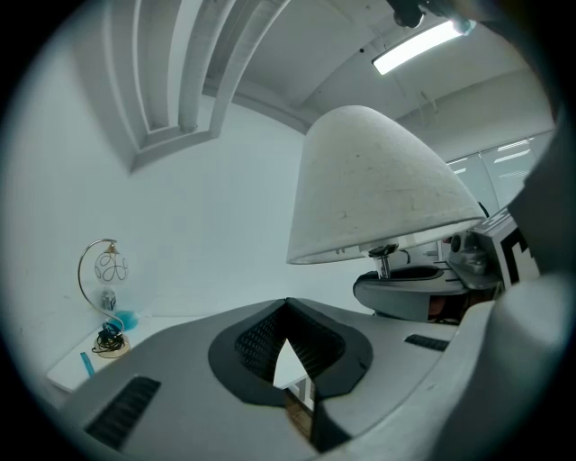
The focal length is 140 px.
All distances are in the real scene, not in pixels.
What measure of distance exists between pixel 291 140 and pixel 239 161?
650mm

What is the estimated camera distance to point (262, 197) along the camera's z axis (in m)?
0.948

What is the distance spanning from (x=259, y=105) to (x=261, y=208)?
1201 mm

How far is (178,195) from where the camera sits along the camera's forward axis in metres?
0.651

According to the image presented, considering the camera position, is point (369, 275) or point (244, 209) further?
point (244, 209)

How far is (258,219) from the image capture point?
907 mm

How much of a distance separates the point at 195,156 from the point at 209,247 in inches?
23.72

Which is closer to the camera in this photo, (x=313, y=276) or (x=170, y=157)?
(x=170, y=157)

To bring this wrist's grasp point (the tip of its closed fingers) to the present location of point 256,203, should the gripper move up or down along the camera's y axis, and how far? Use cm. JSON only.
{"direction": "up", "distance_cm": 24.8}

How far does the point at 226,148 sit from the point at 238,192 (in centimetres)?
36.3

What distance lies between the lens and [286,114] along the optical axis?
1420 mm

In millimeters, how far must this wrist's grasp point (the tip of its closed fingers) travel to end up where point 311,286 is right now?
1056

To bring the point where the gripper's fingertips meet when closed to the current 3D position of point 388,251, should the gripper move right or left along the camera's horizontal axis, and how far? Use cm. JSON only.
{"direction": "right", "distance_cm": 10.2}

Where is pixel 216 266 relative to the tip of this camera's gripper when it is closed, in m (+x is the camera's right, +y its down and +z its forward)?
(-0.417, 0.154, 0.608)

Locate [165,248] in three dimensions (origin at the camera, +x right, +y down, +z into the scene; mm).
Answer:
(-655, 91, 581)

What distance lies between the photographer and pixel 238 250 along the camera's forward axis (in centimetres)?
80.3

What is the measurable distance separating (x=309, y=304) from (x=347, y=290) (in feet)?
4.909

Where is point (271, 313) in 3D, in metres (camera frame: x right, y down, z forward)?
(-0.011, 0.056, 0.083)

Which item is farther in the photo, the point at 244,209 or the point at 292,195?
the point at 292,195

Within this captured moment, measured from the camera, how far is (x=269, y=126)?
110.3 centimetres

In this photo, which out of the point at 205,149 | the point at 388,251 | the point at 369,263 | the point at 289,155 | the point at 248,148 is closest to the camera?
the point at 388,251

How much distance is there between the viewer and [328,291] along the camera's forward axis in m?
1.162

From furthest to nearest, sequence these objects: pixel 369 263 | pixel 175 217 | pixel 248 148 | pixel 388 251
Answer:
pixel 369 263, pixel 248 148, pixel 175 217, pixel 388 251

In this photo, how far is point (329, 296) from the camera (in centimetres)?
116.3

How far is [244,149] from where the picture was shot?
0.925 metres

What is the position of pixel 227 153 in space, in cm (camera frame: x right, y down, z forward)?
(-42.9, -55.3, 84.6)

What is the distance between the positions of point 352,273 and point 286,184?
1165mm
